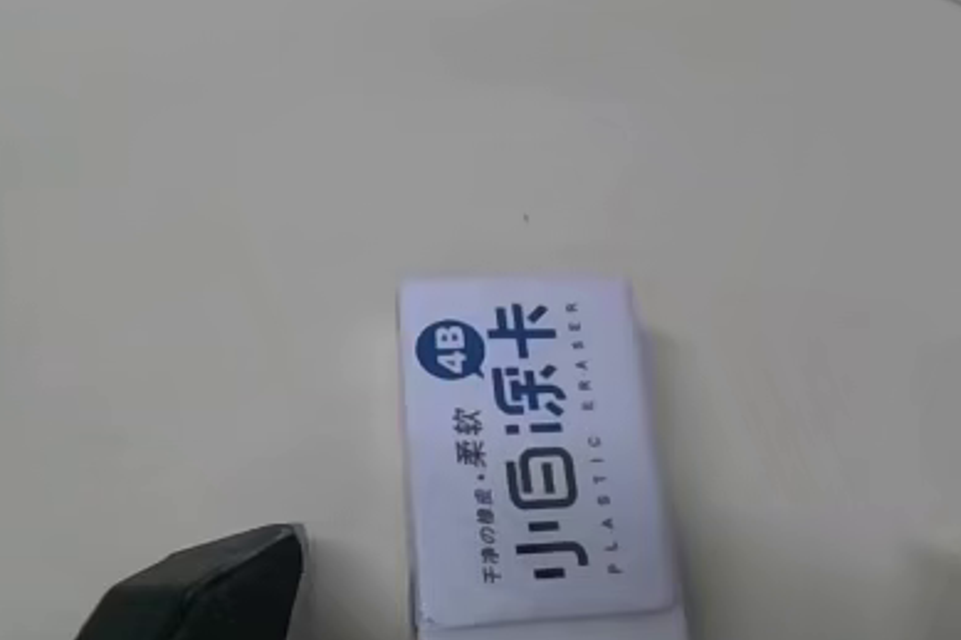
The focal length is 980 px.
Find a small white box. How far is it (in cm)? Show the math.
Position in the image: (544, 581)
Opposite edges: (411, 517), (659, 492)
Span in pixels = √((659 − 411)² + (517 − 492)²) = 249 px
Real span ≈ 2.7 cm
Depth = focal length × real span / span in pixels = 980 × 2.7 / 249 = 10.6 cm
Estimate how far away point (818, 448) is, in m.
0.126
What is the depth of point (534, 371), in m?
0.111
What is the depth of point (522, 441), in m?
0.107
